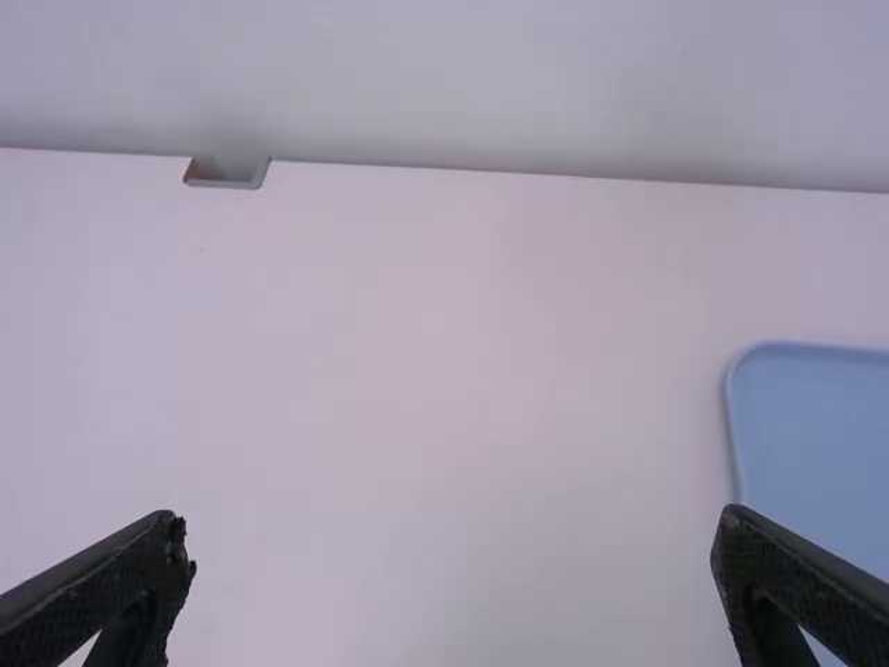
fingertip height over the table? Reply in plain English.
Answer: The drop is 20.1 centimetres.
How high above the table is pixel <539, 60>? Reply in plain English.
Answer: Its height is 7.7 centimetres.
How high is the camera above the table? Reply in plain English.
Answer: It's 30.0 centimetres up.
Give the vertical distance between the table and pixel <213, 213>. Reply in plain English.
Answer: It's 0.0 centimetres up.
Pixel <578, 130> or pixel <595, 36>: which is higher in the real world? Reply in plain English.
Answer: It's pixel <595, 36>.
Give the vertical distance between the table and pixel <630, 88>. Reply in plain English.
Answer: Its height is 6.0 centimetres.
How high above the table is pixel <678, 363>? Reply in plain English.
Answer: It's 0.0 centimetres up.
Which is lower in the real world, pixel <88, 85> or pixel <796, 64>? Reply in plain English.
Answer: It's pixel <88, 85>.
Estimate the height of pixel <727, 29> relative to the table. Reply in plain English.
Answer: It's 10.3 centimetres up.
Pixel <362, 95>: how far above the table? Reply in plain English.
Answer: Its height is 4.4 centimetres.
